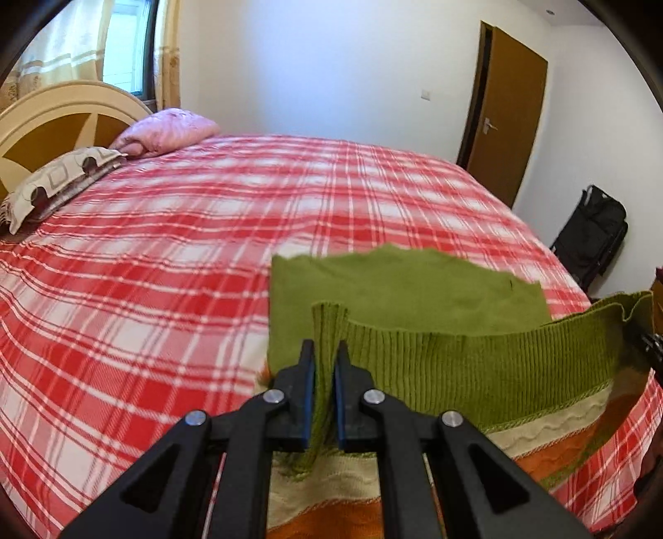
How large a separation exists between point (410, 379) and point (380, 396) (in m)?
0.071

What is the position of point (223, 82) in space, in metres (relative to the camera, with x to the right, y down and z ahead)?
(-0.868, -1.721, 1.546)

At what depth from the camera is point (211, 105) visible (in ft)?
5.492

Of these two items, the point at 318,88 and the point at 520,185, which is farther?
the point at 520,185

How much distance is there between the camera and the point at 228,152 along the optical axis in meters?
0.828

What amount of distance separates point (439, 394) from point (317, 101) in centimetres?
225.8

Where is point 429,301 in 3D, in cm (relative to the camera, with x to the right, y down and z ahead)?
(13.3, 2.3, 29.8)

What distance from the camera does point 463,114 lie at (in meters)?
1.678

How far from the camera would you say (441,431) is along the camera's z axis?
0.059m

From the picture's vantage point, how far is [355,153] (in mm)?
943

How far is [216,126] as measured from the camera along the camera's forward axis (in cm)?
118.3

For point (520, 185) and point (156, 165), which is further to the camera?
point (520, 185)

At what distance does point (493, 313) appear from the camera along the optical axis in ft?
0.947

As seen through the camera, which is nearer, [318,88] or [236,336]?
[236,336]

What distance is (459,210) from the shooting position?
1.912 ft

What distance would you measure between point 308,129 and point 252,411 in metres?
2.279

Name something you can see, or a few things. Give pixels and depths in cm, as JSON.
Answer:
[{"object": "small knitted sweater", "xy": [435, 290], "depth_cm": 31.6}, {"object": "red plaid cover", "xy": [187, 249], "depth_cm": 35.4}]

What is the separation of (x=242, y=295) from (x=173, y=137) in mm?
1089
